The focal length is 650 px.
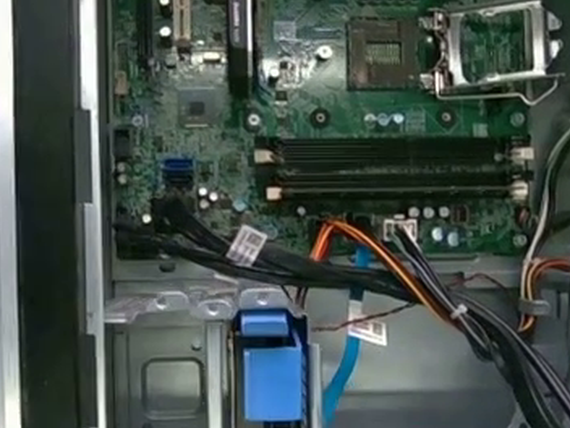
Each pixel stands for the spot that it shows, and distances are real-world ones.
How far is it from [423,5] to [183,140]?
0.16 m

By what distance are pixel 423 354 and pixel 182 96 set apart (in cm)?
21.2

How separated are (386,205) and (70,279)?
210mm

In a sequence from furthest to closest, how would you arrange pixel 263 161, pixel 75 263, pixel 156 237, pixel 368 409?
pixel 368 409 > pixel 263 161 > pixel 156 237 > pixel 75 263

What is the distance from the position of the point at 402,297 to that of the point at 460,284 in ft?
0.25

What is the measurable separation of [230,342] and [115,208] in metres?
0.16

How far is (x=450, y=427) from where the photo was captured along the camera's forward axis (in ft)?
1.29

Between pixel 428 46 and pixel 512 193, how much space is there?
99mm

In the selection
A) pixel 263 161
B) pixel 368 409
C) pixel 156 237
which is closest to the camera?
pixel 156 237

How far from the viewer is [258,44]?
1.241 ft

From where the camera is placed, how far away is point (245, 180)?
37.3cm

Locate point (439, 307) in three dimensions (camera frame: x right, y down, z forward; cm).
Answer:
(7.8, 4.7, 32.5)

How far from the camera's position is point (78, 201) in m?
0.21

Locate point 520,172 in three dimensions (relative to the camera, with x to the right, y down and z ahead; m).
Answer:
(0.134, -0.023, 0.373)

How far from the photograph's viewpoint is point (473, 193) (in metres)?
0.38

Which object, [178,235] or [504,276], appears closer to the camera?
[178,235]

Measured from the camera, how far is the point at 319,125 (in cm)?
37.9

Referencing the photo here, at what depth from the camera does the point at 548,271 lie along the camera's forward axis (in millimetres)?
359

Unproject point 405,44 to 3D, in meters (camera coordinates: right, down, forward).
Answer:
(0.070, -0.098, 0.385)

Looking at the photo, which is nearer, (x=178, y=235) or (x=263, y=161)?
(x=178, y=235)

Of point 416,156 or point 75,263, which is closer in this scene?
point 75,263

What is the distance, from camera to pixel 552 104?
402mm

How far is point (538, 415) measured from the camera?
0.28 meters
